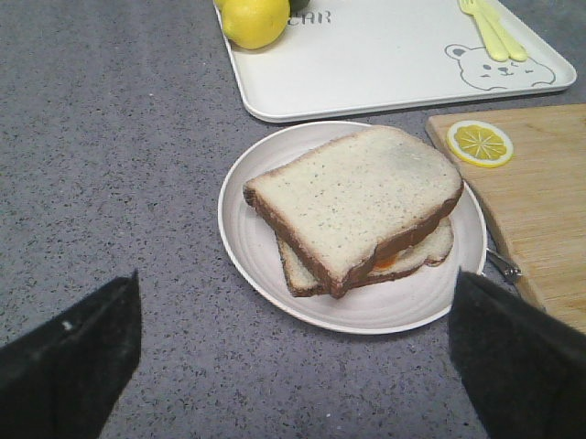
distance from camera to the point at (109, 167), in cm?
38.0
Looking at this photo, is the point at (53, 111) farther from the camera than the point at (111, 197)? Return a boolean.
true
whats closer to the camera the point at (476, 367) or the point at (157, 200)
point at (476, 367)
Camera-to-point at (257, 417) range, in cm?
26.1
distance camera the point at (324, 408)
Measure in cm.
26.6
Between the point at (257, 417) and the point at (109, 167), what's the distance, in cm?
23.6
